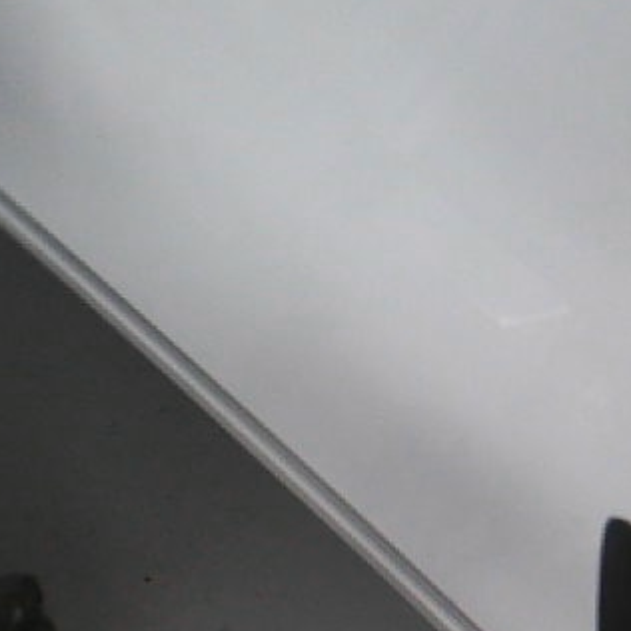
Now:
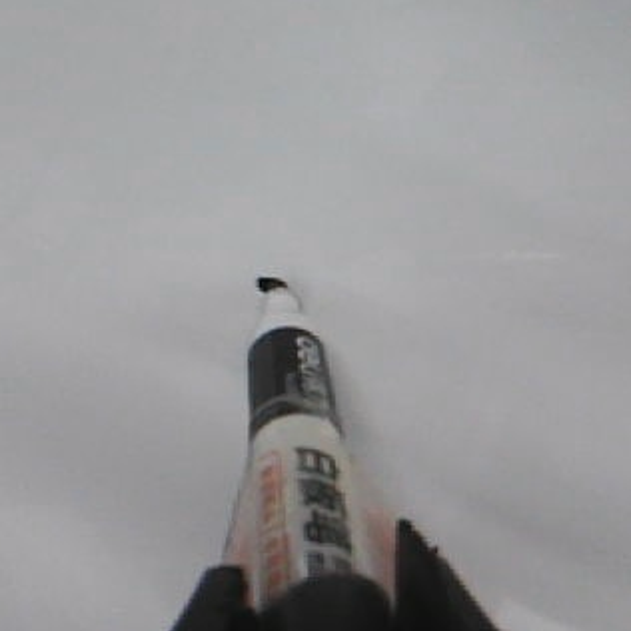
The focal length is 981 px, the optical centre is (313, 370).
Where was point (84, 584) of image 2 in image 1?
out of view
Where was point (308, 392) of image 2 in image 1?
out of view
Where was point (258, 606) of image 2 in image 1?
on the gripper
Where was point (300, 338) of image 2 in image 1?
out of view
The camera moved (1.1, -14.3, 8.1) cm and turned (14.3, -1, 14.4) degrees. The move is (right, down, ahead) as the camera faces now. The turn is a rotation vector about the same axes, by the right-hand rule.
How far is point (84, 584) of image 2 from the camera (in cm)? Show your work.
Match in image 1: out of view, so can't triangulate
Depth by eye ≈ 26.6 cm
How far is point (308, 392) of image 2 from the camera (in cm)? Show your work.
Match in image 1: out of view, so can't triangulate
Depth by eye ≈ 17.3 cm
